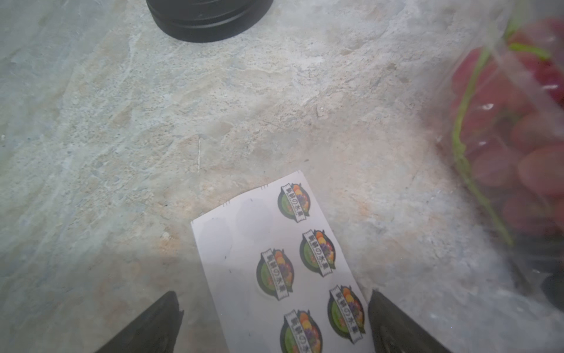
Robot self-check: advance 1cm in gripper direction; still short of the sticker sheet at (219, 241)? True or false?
True
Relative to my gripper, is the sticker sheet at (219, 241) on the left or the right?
Left
